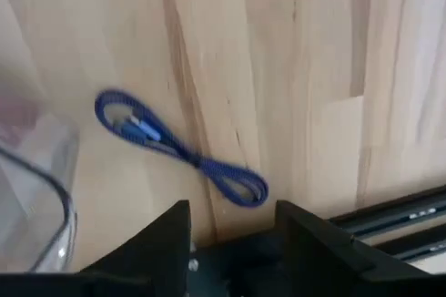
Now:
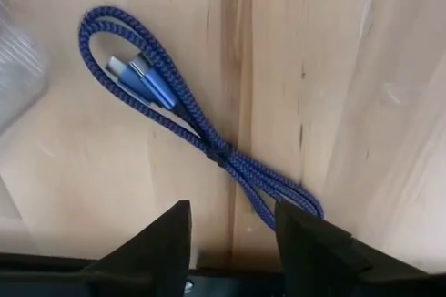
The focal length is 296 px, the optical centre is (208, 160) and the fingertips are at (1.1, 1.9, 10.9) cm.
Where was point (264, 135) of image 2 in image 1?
[216, 142]
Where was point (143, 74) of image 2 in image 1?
[137, 124]
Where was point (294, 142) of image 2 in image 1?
[235, 142]
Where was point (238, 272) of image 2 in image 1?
[226, 244]
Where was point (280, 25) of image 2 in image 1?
[208, 77]
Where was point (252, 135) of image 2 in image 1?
[209, 143]
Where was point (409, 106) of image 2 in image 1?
[289, 107]
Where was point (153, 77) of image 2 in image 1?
[143, 125]
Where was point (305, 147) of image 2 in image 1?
[242, 143]
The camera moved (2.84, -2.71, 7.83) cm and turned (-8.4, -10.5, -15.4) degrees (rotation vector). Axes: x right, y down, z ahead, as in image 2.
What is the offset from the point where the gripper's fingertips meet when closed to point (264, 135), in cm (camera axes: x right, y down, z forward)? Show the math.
In image 1: (216, 142)
Lens distortion: small
Without the rotation = (216, 142) rotated by (8.4, 10.5, 15.4) degrees = (282, 108)
Parallax in y = 108 − 135 = -27 px
Pixels from centre = 108 − 160 = -52 px
Depth = (focal length × move down − pixels from centre × move ahead) / parallax = (296 × (-2.71) − (-52) × 7.83) / (-27) = (-802.16 − (-407.16)) / (-27) = -395 / (-27) = 14.6 cm
Right of the camera = (x − centre x) × depth / focal length = (264 − 208) × 14.6 / 296 = 2.8 cm
Down from the camera = (y − centre y) × depth / focal length = (135 − 160) × 14.6 / 296 = -1.2 cm
Offset = (right, down, depth) − fingertips = (2.8, -1.2, 14.6) − (1.1, 1.9, 10.9) = (1.7, -3.1, 3.7) cm
Is that point where the fingertips would close? no
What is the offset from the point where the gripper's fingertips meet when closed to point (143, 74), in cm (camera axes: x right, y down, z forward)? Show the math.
In image 1: (137, 124)
Lens distortion: small
Without the rotation = (137, 124) rotated by (8.4, 10.5, 15.4) degrees = (209, 70)
Parallax in x = 209 − 143 = 66 px
Pixels from centre = 209 − 208 = 1 px
Depth = (focal length × move right − pixels from centre × move ahead) / parallax = (296 × 2.84 − 1 × 7.83) / 66 = (840.64 − 7.83) / 66 = 832.81 / 66 = 12.6 cm
Right of the camera = (x − centre x) × depth / focal length = (143 − 208) × 12.6 / 296 = -2.8 cm
Down from the camera = (y − centre y) × depth / focal length = (74 − 160) × 12.6 / 296 = -3.7 cm
Offset = (right, down, depth) − fingertips = (-2.8, -3.7, 12.6) − (1.1, 1.9, 10.9) = (-3.9, -5.6, 1.7) cm
Is that point where the fingertips would close? no
